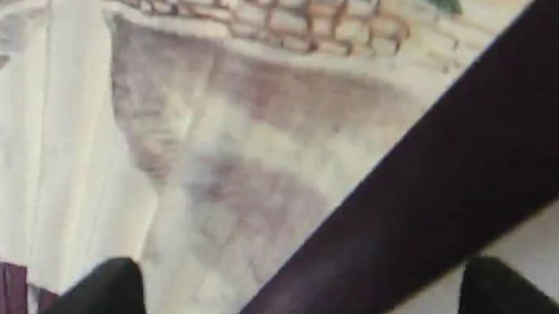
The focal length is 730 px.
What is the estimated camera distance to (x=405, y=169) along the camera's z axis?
0.494ft

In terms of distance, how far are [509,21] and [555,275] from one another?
0.157 ft

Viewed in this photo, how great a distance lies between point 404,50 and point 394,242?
0.04 metres

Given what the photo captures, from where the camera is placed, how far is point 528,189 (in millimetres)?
136

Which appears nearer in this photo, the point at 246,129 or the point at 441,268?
the point at 441,268

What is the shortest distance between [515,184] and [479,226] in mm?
12

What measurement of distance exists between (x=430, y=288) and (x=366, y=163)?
30 millimetres

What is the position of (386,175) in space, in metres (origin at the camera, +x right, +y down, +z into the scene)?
(0.023, 0.004, 0.154)

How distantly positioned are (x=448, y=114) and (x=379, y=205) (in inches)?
1.09

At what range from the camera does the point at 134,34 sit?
198 mm

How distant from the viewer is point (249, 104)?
0.17m

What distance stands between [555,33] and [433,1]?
0.02 m

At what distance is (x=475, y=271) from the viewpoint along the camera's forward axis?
0.11 meters

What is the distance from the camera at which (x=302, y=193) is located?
170 mm

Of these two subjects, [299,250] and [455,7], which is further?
[299,250]

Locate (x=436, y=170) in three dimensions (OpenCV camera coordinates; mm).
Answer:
(32, 3, 147)

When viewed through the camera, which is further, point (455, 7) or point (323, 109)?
point (323, 109)

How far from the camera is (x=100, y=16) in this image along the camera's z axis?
20.7 centimetres

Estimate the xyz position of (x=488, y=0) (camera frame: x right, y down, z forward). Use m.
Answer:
(0.038, -0.028, 0.130)

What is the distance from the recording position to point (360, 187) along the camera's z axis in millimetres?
159

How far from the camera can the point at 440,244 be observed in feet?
0.50
